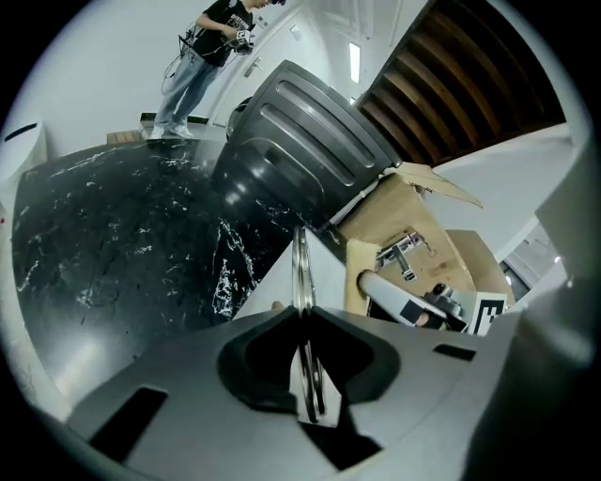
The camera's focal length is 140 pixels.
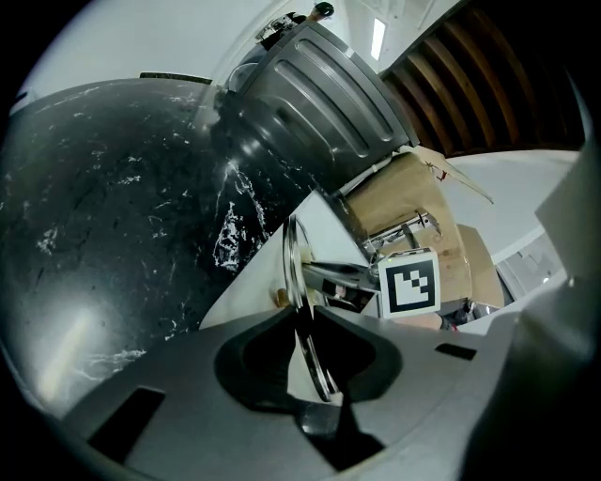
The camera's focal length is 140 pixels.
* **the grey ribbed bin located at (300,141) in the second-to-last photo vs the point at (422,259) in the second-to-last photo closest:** The point at (422,259) in the second-to-last photo.
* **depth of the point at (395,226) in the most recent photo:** 13.0 in.
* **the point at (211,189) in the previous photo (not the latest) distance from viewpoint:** 6.9 in.
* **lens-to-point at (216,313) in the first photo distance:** 4.0 in.
